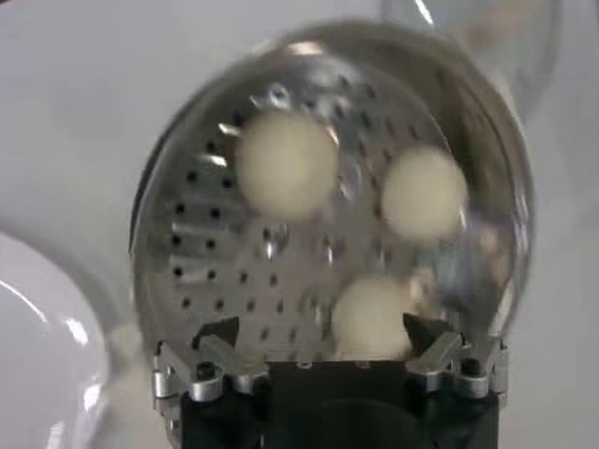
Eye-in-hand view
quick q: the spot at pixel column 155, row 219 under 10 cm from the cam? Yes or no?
no

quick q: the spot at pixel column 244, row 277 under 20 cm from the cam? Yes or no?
no

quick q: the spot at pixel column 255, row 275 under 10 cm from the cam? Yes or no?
no

